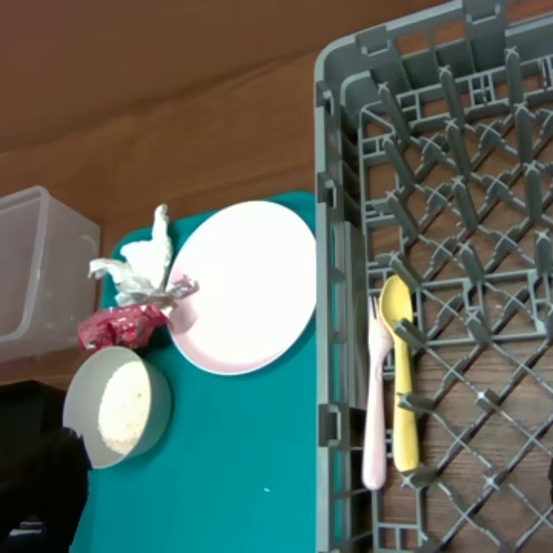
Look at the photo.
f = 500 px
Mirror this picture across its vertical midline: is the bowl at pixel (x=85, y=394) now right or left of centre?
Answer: right
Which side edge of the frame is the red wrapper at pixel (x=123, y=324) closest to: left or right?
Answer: left
